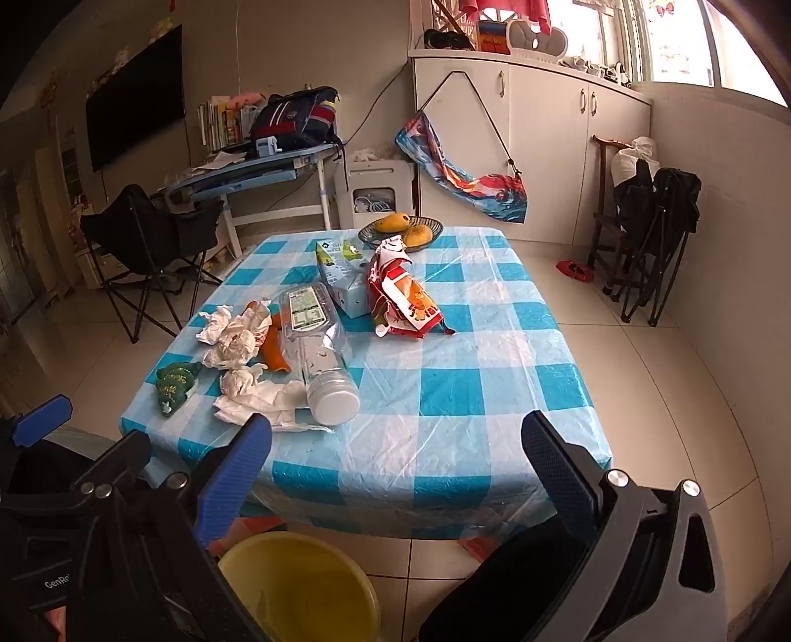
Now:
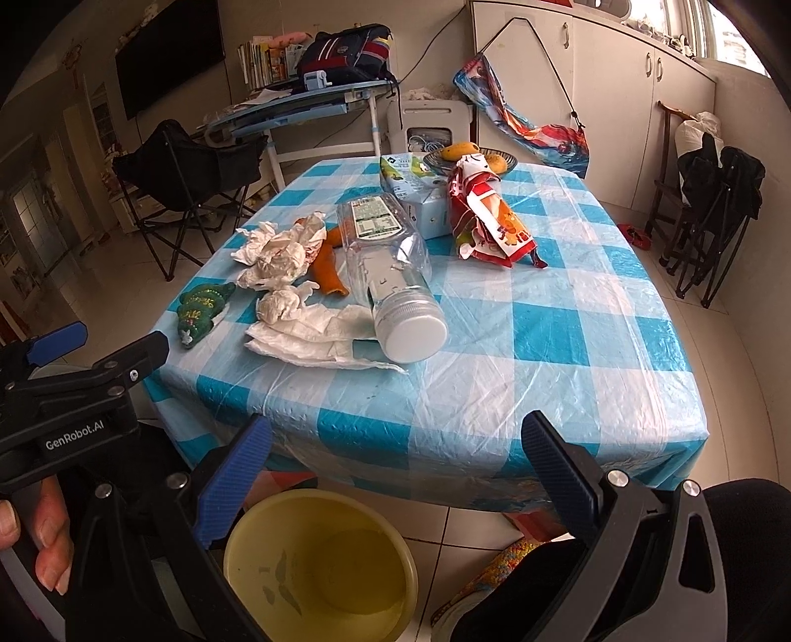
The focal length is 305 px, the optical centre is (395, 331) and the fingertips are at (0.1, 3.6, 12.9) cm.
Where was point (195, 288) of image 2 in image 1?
[169, 366]
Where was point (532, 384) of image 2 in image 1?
[432, 434]
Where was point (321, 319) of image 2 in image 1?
[270, 393]
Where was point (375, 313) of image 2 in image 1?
[307, 389]
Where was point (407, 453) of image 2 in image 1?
[339, 491]
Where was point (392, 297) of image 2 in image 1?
[317, 377]
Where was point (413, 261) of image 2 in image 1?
[335, 346]
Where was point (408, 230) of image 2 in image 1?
[331, 321]
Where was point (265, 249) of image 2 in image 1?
[223, 333]
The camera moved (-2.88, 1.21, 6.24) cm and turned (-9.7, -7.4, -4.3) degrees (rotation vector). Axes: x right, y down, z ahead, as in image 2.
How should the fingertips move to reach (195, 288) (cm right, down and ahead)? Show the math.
Match in image 1: (169, 366)
Lens distortion: too large to triangulate
Estimated depth: about 22.9 cm
Right of the camera: about -18.0 cm
Down from the camera: about -3.9 cm
From the fingertips = (right, down, depth) - fingertips = (-18.0, -3.9, 22.9) - (0.1, 3.6, 12.9) = (-18.1, -7.5, 10.0) cm
Between the fingers? no
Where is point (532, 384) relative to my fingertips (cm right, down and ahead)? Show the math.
Match in image 1: (432, 434)
Lens distortion: too large to triangulate
Estimated depth: about 16.8 cm
Right of the camera: about 8.2 cm
Down from the camera: about 3.2 cm
From the fingertips = (right, down, depth) - fingertips = (8.2, 3.2, 16.8) - (0.1, 3.6, 12.9) = (8.1, -0.4, 3.9) cm
Between the fingers? no
